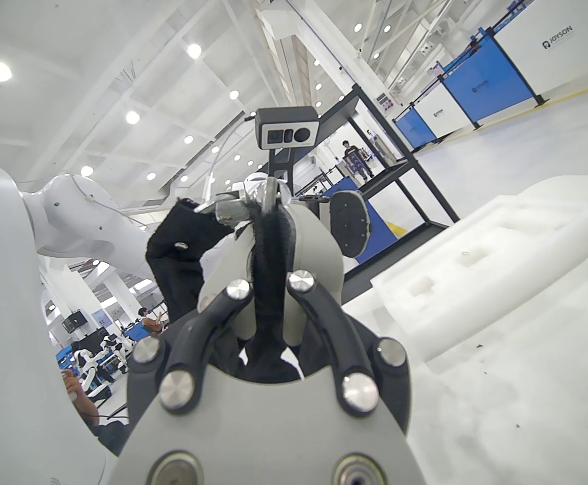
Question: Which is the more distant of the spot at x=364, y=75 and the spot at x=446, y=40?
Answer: the spot at x=446, y=40

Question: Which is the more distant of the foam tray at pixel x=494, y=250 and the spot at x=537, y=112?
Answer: the spot at x=537, y=112

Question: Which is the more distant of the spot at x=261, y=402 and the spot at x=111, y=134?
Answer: the spot at x=111, y=134

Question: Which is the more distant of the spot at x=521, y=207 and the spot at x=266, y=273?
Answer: the spot at x=521, y=207

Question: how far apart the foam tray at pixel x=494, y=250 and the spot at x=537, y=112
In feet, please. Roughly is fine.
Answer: about 10 feet

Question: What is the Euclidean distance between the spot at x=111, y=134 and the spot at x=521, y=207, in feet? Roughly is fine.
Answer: about 17 feet

